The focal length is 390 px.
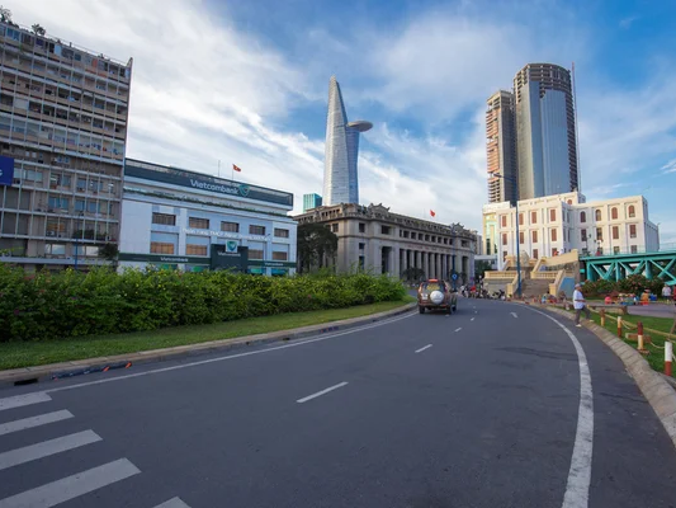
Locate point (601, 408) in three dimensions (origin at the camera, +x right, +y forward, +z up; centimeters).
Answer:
(388, 561, -227)

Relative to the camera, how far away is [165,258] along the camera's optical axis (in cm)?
5608

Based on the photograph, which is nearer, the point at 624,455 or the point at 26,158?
the point at 624,455

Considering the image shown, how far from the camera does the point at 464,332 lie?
14395 millimetres

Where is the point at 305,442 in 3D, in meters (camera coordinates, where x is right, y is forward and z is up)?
(-0.36, 4.39, -2.10)

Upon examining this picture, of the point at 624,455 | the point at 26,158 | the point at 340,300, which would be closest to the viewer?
the point at 624,455

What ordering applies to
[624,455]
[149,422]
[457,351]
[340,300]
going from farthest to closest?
[340,300] → [457,351] → [149,422] → [624,455]

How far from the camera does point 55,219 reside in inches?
2121

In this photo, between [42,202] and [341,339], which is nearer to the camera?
[341,339]

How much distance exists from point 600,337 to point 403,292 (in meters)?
20.3

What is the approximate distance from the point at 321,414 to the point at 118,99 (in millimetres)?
70818

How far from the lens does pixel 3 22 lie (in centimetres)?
5407

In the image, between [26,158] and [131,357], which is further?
[26,158]

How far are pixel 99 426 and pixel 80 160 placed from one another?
64.1 meters

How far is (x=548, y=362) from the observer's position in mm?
8876

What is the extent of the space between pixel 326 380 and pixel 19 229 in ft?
197

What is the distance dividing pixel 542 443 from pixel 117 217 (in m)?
64.6

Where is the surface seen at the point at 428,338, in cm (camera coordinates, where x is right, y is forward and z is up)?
(296, 1275, -277)

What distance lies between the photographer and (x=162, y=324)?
13465mm

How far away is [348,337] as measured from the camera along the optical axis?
511 inches

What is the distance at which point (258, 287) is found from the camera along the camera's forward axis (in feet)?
60.2

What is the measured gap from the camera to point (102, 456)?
410cm

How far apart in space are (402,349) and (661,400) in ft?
19.1
